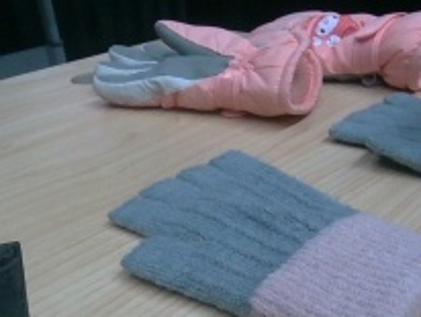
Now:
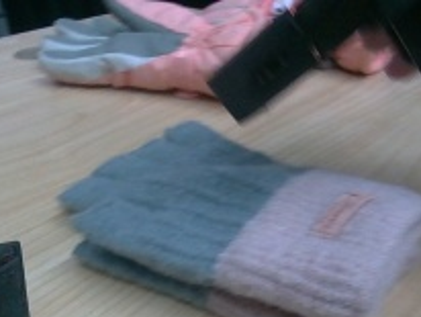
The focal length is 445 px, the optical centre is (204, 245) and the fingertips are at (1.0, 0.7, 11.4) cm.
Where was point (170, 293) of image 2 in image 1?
[213, 303]
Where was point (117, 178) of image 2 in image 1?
[162, 200]
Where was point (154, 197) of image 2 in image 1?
[198, 219]
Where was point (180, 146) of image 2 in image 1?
[222, 171]
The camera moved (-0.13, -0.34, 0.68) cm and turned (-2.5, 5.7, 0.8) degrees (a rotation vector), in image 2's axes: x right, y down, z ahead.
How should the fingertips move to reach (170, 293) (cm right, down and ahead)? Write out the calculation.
Match in image 1: (213, 303)
Lens distortion: small
With the camera's turn undone = (213, 303) rotated by (2.5, -5.7, -0.8) degrees = (169, 284)
Parallax in y = 284 - 293 = -9 px, too small to triangulate
Estimated depth ≈ 17.6 cm
Right of the camera = (x - centre x) × depth / focal length = (170 - 204) × 17.6 / 445 = -1.3 cm
Down from the camera = (y - centre y) × depth / focal length = (293 - 245) × 17.6 / 445 = 1.9 cm
Offset = (right, down, depth) - fingertips = (-1.3, 1.9, 17.6) - (1.0, 0.7, 11.4) = (-2.3, 1.2, 6.2) cm
If I closed now, would that point be between the fingertips? no
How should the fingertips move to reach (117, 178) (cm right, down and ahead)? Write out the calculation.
Match in image 1: (162, 200)
Lens distortion: small
With the camera's turn undone = (162, 200) rotated by (2.5, -5.7, -0.8) degrees = (116, 180)
Parallax in y = 180 - 178 = 2 px, too small to triangulate
Estimated depth ≈ 21.7 cm
Right of the camera = (x - centre x) × depth / focal length = (117 - 204) × 21.7 / 445 = -4.2 cm
Down from the camera = (y - centre y) × depth / focal length = (178 - 245) × 21.7 / 445 = -3.3 cm
Offset = (right, down, depth) - fingertips = (-4.2, -3.3, 21.7) - (1.0, 0.7, 11.4) = (-5.2, -4.0, 10.3) cm
If I closed now, would that point be between the fingertips? no
